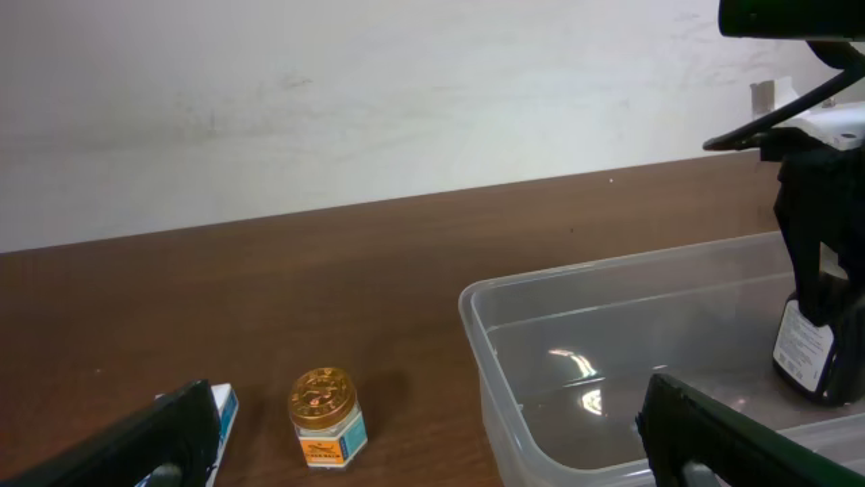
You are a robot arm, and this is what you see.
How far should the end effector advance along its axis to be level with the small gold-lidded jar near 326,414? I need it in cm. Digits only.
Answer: 10.8
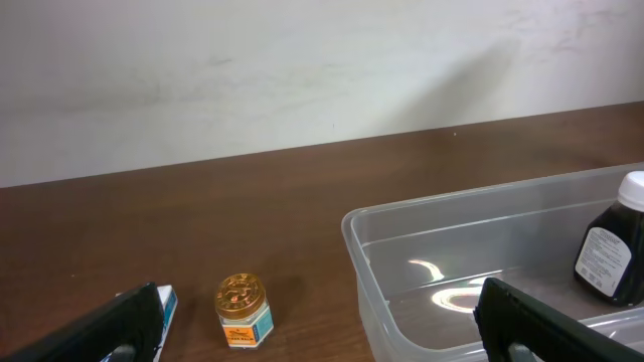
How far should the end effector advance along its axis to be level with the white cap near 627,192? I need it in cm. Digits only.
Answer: 15.0
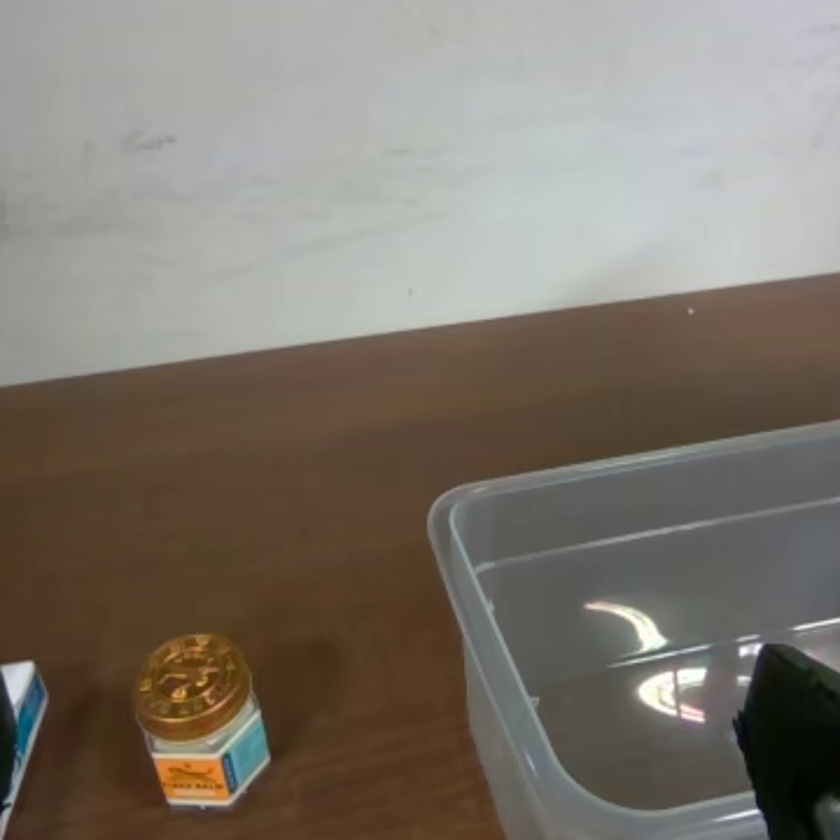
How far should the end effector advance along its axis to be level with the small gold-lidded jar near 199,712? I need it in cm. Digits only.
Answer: 10.8
